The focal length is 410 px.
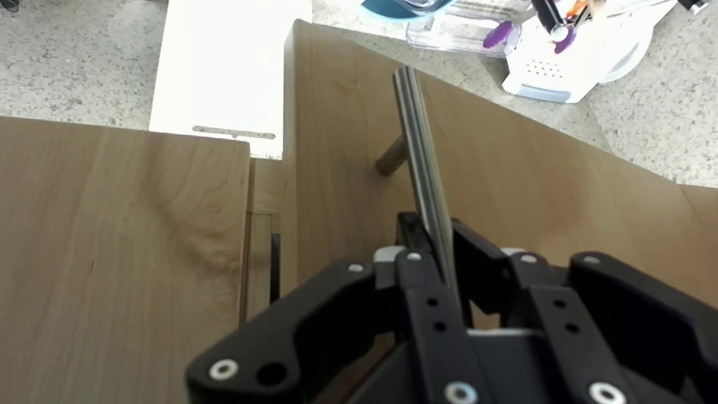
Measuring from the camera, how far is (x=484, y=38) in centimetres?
95.5

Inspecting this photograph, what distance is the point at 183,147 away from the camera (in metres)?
0.29

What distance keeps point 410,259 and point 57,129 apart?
272mm

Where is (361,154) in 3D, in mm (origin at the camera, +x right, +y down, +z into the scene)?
(0, -25, 212)

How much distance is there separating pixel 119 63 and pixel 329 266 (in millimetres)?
742

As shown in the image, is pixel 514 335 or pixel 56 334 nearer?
pixel 514 335

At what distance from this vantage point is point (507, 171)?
0.851ft

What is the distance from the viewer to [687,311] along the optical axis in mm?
100

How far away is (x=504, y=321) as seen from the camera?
106mm

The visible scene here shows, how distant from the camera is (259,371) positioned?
0.276 ft

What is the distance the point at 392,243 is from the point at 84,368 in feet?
0.56

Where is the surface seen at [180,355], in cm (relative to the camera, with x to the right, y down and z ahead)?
(-9.9, 8.3, 22.5)

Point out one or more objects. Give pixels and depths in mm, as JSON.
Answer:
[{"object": "door", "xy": [504, 168], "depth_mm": 260}, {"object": "silver bar handle", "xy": [418, 135], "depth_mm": 169}]

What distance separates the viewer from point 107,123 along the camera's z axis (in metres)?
0.63

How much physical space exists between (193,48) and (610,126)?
90.7 cm

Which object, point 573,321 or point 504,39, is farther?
point 504,39

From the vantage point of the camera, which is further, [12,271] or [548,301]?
[12,271]

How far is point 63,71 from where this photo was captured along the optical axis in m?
0.66
